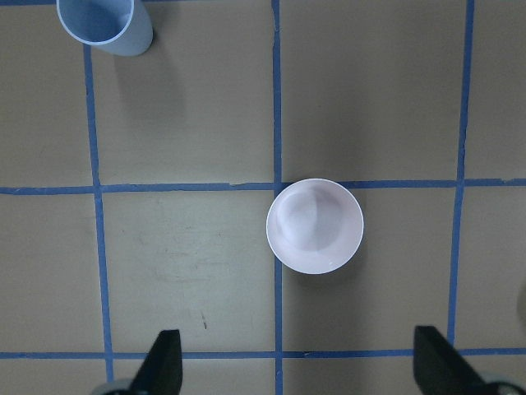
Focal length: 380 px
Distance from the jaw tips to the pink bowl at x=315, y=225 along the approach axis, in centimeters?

about 34.8 centimeters

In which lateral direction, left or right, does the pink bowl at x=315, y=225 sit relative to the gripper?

right

